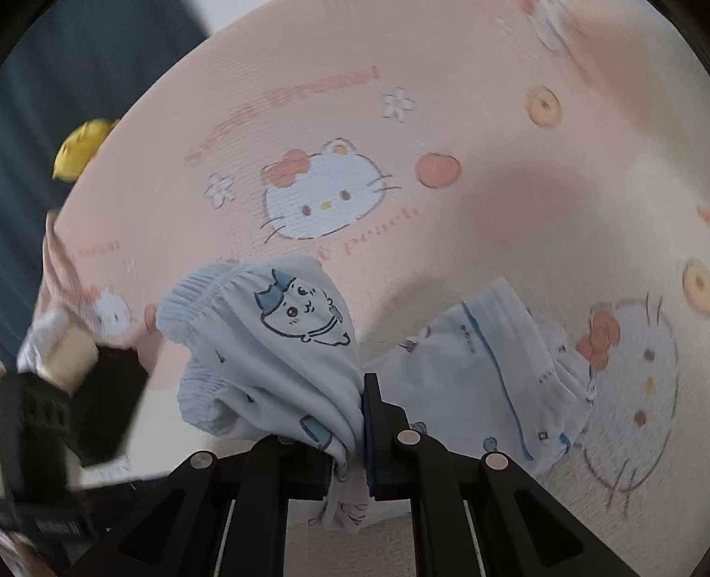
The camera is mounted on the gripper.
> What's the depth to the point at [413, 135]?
40.0 centimetres
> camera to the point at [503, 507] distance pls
4.7 centimetres
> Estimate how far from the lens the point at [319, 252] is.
40.2 centimetres
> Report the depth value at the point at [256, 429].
7.7 centimetres
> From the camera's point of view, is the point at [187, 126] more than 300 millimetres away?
Yes
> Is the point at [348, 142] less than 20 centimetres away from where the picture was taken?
No
